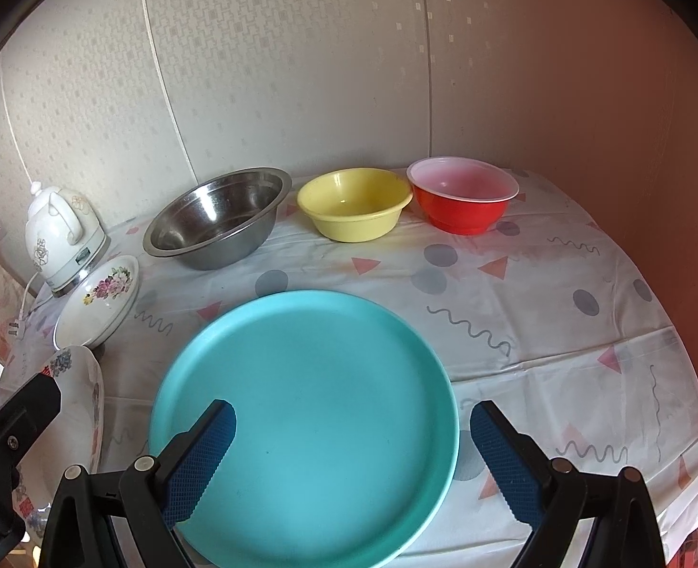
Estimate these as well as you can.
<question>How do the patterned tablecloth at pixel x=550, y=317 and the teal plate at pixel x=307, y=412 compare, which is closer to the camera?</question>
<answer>The teal plate</answer>
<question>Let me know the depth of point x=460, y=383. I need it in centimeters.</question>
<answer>About 17.2 centimeters</answer>
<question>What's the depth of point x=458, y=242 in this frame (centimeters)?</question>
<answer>About 27.0 centimeters</answer>
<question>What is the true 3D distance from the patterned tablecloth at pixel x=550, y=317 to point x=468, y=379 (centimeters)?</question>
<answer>About 9.9 centimeters</answer>
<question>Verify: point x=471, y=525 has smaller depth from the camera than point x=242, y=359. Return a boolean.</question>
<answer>True</answer>
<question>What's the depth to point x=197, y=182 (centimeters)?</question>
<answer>About 43.3 centimeters</answer>
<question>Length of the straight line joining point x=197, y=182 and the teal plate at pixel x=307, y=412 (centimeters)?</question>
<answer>About 43.5 centimeters</answer>
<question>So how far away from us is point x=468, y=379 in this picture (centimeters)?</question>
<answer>About 17.3 centimeters</answer>
